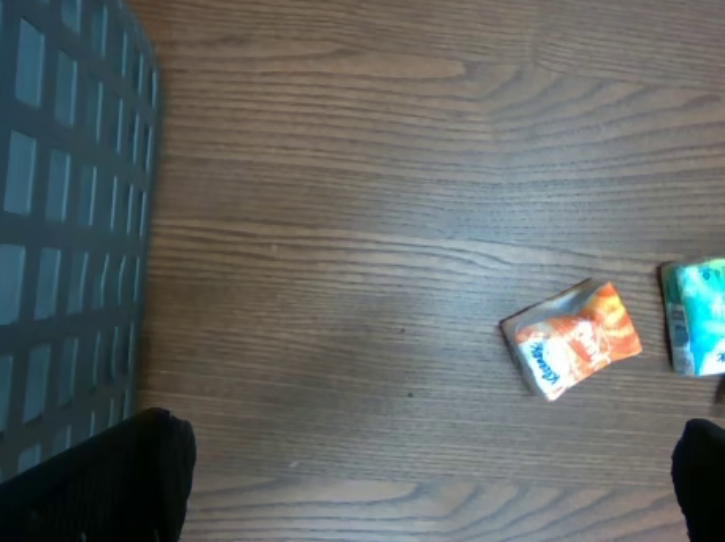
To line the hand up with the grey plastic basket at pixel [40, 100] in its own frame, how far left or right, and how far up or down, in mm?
132 millimetres to the left, 44 millimetres up

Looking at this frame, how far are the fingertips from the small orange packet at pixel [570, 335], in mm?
Roughly 239 millimetres

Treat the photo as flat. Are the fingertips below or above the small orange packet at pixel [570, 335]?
Below

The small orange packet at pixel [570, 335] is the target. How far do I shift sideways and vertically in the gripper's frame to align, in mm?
87 millimetres to the right, 110 millimetres down

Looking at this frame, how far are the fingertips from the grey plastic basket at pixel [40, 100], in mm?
Roughly 177 millimetres

